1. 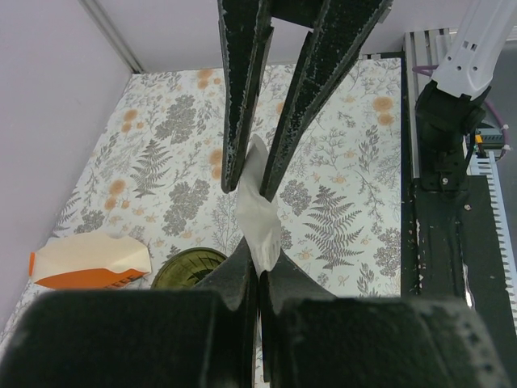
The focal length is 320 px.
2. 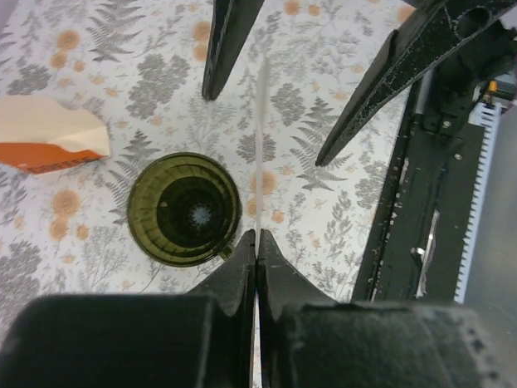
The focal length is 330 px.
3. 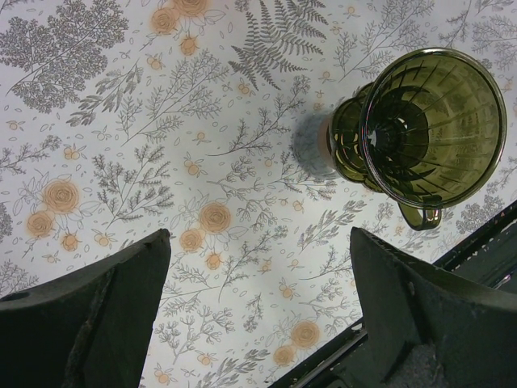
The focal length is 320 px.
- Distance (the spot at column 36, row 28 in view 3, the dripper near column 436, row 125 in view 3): 16.8 in.
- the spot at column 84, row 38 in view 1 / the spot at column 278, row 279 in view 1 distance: 35.4 in.
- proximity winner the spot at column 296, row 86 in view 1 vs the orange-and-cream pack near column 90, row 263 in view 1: The spot at column 296, row 86 in view 1.
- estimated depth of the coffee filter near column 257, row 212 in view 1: 4.3 in.
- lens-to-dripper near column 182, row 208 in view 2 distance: 14.3 in.
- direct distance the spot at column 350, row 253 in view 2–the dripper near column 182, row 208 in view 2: 10.5 in.
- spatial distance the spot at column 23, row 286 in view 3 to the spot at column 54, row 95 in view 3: 8.9 in.
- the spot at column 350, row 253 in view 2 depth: 19.2 in.
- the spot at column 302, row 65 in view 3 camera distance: 15.7 in.
